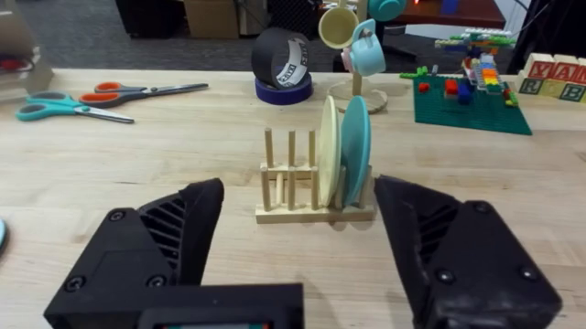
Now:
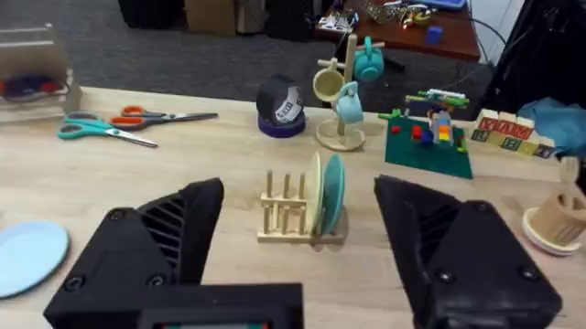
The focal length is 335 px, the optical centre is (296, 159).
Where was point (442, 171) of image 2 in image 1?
[490, 128]
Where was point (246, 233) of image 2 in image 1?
[242, 213]
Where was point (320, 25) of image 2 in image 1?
[324, 5]
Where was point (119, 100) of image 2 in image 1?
[95, 79]
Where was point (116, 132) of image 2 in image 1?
[86, 109]
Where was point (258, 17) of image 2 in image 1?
[261, 18]
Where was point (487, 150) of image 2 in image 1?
[542, 103]
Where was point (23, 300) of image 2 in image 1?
out of view
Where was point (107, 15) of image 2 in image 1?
[110, 29]
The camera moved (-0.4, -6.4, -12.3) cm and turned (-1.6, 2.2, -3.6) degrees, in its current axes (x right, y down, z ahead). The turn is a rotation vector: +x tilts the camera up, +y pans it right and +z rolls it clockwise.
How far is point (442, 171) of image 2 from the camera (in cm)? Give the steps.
In image 1: (490, 128)
Lens distortion: small
Without the rotation = (490, 128) rotated by (1.6, -2.2, 3.6) degrees = (475, 131)
Shift in y = 131 - 171 = -40 px
Pixels from centre = 131 - 159 = -28 px
Depth = (focal length * move down - pixels from centre * move ahead) / shift = (335 * (-6.4) - (-28) * (-12.3)) / (-40) = (-2144 - 344.4) / (-40) = -2488.4 / (-40) = 62.2 cm
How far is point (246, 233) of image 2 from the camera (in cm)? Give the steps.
In image 1: (242, 213)
Lens distortion: small
Without the rotation = (242, 213) rotated by (1.6, -2.2, 3.6) degrees = (226, 200)
Shift in y = 200 - 233 = -33 px
Pixels from centre = 200 - 159 = 41 px
Depth = (focal length * move down - pixels from centre * move ahead) / shift = (335 * (-6.4) - 41 * (-12.3)) / (-33) = (-2144 - (-504.3)) / (-33) = -1639.7 / (-33) = 49.7 cm
